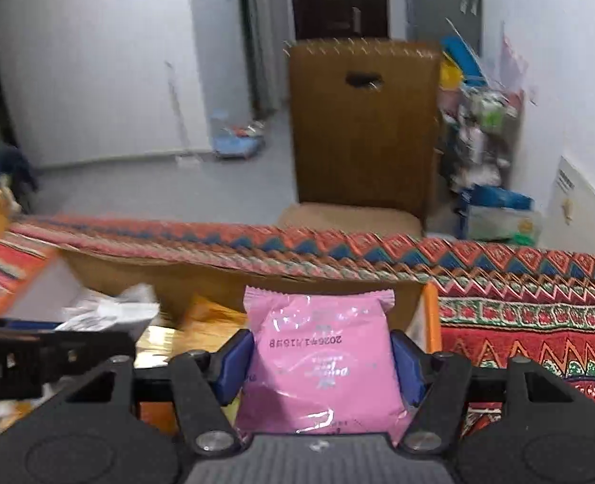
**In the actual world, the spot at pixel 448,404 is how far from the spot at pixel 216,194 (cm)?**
220.7

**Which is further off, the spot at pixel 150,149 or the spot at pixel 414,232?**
spot at pixel 150,149

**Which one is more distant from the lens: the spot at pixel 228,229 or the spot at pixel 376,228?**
spot at pixel 376,228

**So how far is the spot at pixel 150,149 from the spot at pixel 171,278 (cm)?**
289.4

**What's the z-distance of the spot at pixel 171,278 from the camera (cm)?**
25.0

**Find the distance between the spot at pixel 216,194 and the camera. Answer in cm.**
217.8

